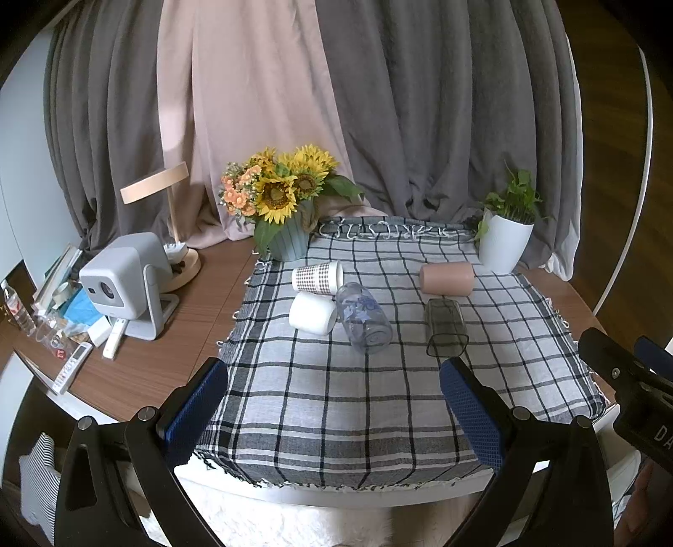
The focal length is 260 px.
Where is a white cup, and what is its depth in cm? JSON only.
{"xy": [311, 312], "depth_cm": 40.9}
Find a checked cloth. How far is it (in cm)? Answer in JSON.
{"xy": [309, 411], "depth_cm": 32.6}
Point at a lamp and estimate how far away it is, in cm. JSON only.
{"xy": [183, 259], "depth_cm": 61.4}
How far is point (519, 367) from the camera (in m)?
0.348
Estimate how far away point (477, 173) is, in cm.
60.9
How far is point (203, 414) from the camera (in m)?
0.080
